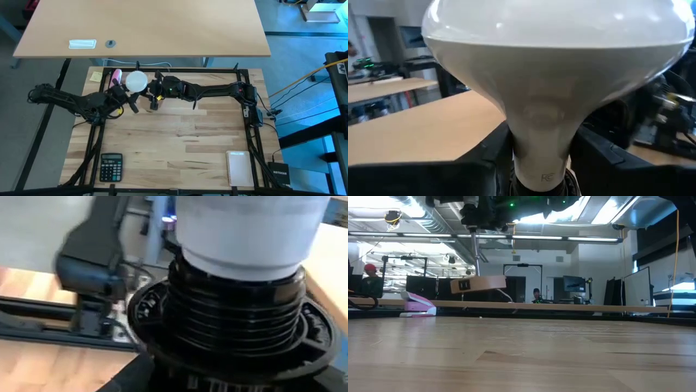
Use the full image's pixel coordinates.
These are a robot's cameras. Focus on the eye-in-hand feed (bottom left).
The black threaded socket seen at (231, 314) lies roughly 40 millimeters from the fingertips.
